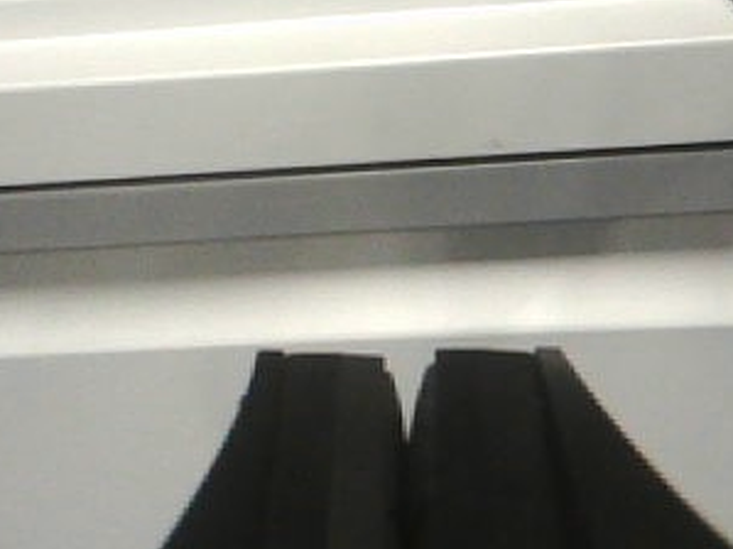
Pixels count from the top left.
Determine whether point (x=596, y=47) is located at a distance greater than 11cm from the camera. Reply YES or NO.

YES.

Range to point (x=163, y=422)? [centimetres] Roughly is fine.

The depth is 30cm.

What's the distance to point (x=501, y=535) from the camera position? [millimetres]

About 88mm.

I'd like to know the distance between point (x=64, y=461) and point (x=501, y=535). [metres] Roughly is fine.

I get 0.23m.

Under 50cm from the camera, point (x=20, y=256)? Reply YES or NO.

YES.

